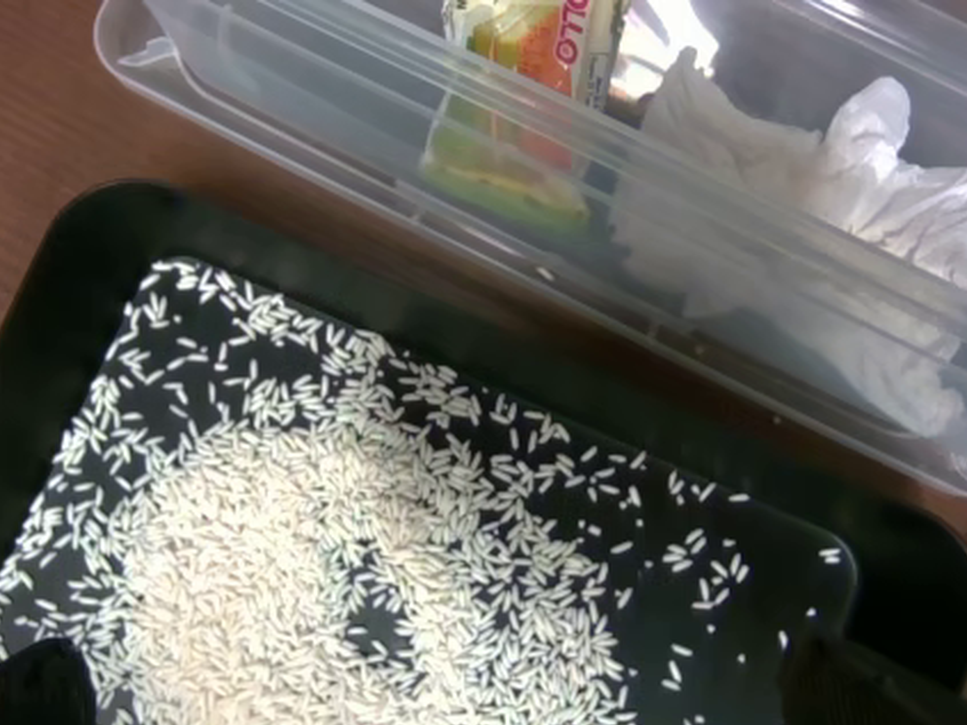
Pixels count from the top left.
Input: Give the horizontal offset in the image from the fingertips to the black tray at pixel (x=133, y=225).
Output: My estimate is 9 cm left.
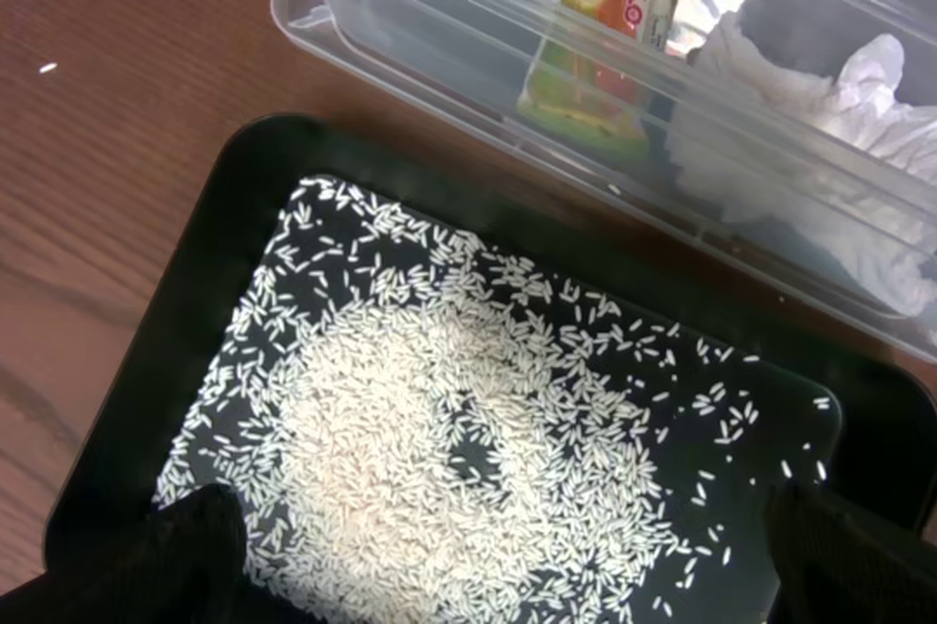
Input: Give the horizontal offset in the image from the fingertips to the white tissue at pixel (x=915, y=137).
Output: My estimate is 15 cm right.
